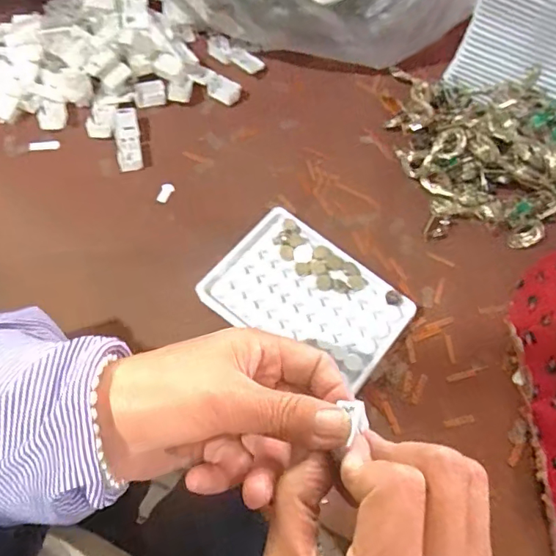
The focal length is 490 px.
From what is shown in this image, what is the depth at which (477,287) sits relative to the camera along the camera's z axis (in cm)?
38.0

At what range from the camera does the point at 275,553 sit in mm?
207

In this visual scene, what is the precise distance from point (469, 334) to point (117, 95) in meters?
0.35

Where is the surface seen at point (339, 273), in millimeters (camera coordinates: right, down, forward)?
(45, -3, 361)

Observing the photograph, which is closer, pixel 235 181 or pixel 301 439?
pixel 301 439

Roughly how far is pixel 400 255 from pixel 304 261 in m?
0.08

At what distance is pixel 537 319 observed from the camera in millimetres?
363

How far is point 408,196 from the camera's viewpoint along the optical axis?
16.13 inches

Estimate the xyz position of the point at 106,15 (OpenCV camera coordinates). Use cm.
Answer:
(-15.9, -24.5, 46.0)

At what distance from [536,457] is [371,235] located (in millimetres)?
193

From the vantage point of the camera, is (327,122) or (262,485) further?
(327,122)

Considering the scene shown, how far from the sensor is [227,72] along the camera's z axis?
17.94 inches

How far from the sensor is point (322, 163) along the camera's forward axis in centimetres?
42.8

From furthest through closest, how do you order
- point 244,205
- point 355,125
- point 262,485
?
point 355,125, point 244,205, point 262,485

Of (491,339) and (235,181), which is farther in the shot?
(235,181)

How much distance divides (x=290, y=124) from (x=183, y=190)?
116mm

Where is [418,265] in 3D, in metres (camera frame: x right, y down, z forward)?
(0.110, -0.009, 0.388)

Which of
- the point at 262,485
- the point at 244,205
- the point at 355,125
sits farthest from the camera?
the point at 355,125

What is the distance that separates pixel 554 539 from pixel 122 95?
46.2 centimetres

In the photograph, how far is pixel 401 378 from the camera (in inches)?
13.71

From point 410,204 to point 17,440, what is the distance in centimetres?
32.2

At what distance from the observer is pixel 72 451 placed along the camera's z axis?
211mm

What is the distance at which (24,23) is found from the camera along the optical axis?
444 mm
